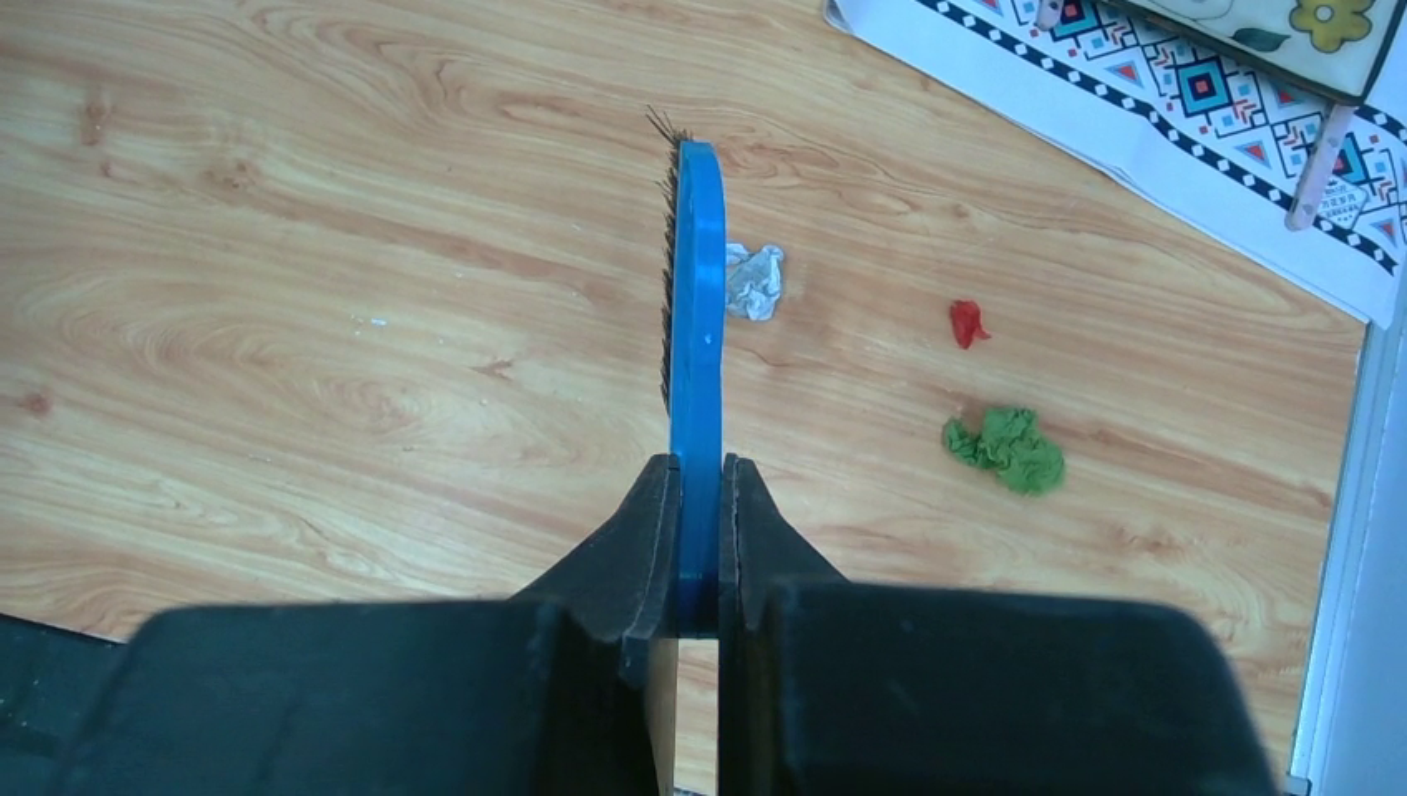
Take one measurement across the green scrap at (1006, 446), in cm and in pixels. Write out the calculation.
Physical size ~ 4.1 cm
Edge pixels: (992, 472), (1028, 410)
Size in the image = sqrt((1028 - 992)**2 + (472 - 410)**2) = 72 px
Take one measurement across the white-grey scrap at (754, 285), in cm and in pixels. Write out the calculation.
Physical size ~ 3.9 cm
Edge pixels: (754, 252), (754, 320)
Size in the image = 320 - 252 = 68 px
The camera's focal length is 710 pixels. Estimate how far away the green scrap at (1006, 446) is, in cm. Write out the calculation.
Depth = focal length * physical size / size in the image = 710 * 4.1 / 72 = 40.4 cm
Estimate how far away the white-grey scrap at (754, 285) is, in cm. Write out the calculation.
Depth = focal length * physical size / size in the image = 710 * 3.9 / 68 = 40.7 cm
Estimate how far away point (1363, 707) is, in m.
0.420
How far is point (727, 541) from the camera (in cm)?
9.7
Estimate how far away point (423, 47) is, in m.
0.430
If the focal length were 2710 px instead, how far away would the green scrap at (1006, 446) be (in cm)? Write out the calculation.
Depth = focal length * physical size / size in the image = 2710 * 4.1 / 72 = 154.3 cm
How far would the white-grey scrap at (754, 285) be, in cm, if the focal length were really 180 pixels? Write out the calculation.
Depth = focal length * physical size / size in the image = 180 * 3.9 / 68 = 10.3 cm
